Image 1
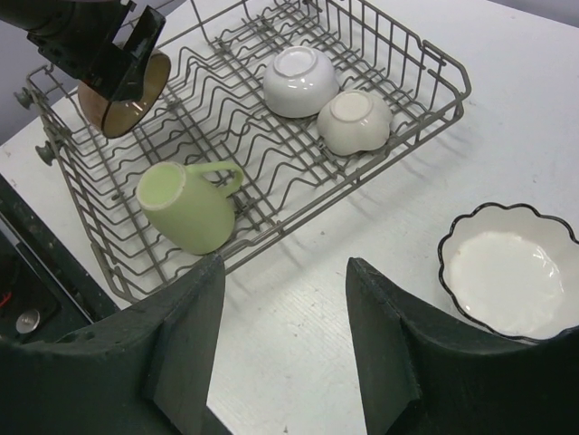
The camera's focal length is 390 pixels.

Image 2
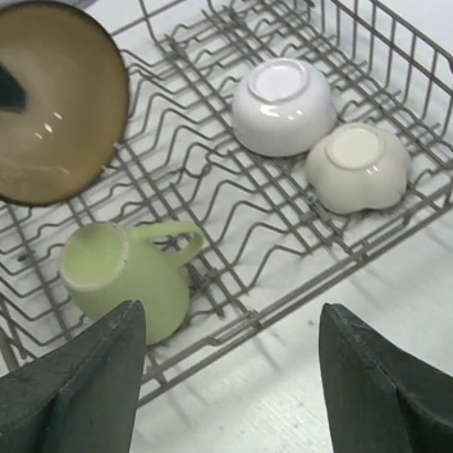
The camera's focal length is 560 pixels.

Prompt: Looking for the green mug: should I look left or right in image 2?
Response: left

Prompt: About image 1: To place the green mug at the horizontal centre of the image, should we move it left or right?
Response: right

